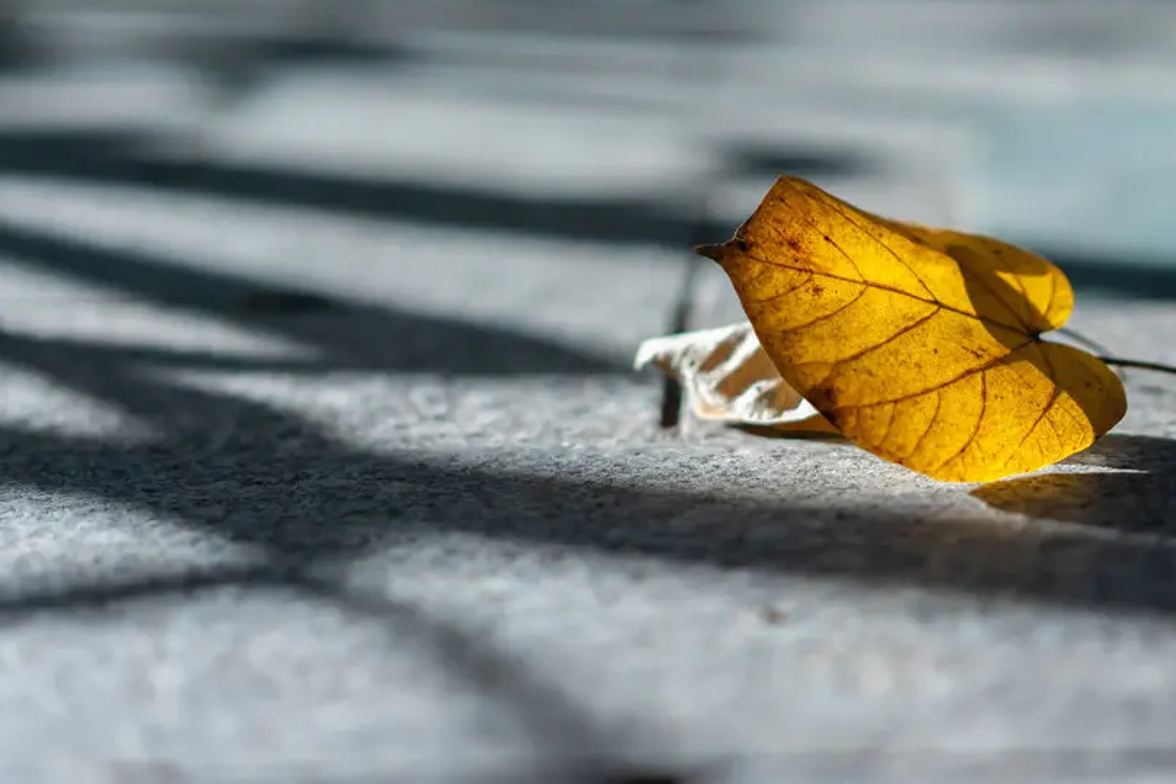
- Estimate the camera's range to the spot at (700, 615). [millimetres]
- around 342 millimetres
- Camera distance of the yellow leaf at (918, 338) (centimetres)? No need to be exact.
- around 37 centimetres
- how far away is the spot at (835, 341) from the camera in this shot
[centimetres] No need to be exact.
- around 37 centimetres
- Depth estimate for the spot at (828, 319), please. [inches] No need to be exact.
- around 15 inches
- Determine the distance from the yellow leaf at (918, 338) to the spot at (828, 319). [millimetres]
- around 13 millimetres
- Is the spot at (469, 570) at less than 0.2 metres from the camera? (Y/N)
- N
